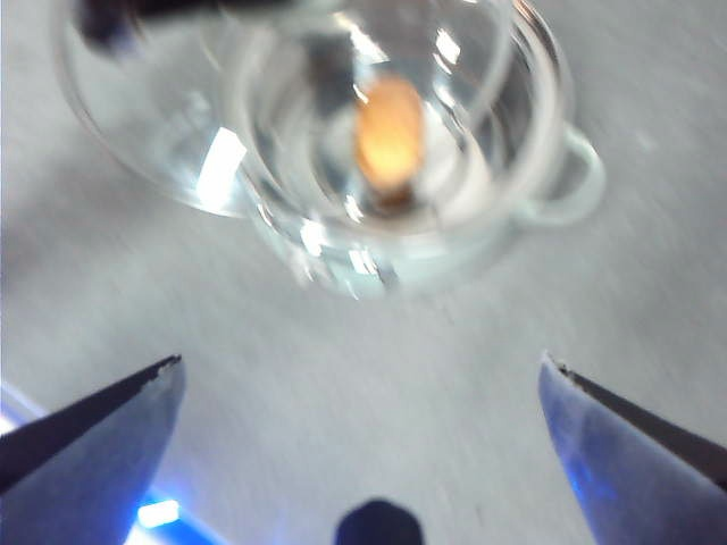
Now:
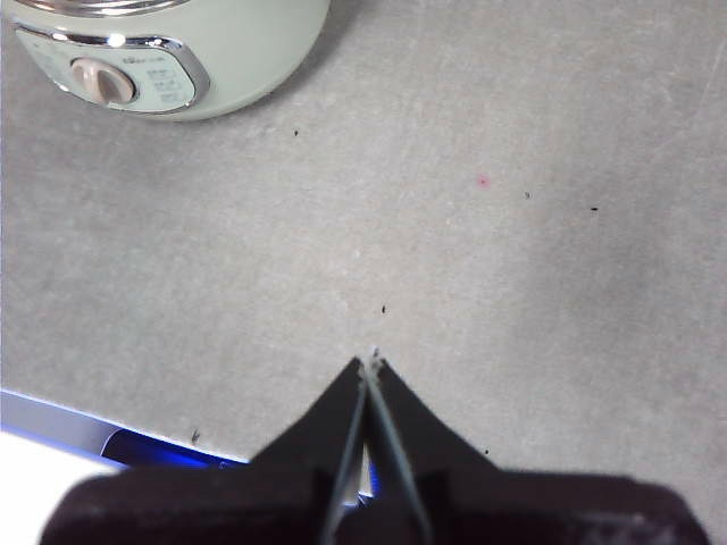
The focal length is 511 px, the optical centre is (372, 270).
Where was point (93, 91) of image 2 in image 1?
[304, 274]
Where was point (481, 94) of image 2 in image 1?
[638, 338]
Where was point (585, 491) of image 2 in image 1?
on the gripper
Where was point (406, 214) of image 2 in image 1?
[533, 435]
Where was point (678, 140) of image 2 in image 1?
out of view
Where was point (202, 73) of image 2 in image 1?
[400, 281]
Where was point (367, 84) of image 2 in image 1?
[532, 292]
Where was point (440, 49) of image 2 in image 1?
[611, 279]
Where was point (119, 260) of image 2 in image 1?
[266, 393]
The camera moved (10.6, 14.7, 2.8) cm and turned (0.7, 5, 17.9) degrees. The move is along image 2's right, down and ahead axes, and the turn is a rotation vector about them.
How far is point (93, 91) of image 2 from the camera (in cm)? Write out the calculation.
Same point in image 1: (304, 274)
Lens distortion: small
With the camera's turn undone = (304, 274) rotated by (-0.7, -5, -17.9) degrees = (264, 308)
Disparity in y = 308 − 91 = 217 px
Pixels from centre = 308 − 270 = 38 px
Depth = (focal length × move down − pixels from centre × move ahead) / disparity = (511 × 14.7 − 38 × 2.8) / 217 = (7511.7 − 106.4) / 217 = 7405.3 / 217 = 34.1 cm
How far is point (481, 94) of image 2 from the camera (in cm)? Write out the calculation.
Same point in image 1: (638, 338)
Lens distortion: small
With the camera's turn undone = (638, 338) rotated by (-0.7, -5, -17.9) degrees = (593, 266)
Disparity in y = 266 − 94 = 172 px
Pixels from centre = 266 − 270 = -4 px
Depth = (focal length × move down − pixels from centre × move ahead) / disparity = (511 × 14.7 − (-4) × 2.8) / 172 = (7511.7 − (-11.2)) / 172 = 7522.9 / 172 = 43.7 cm
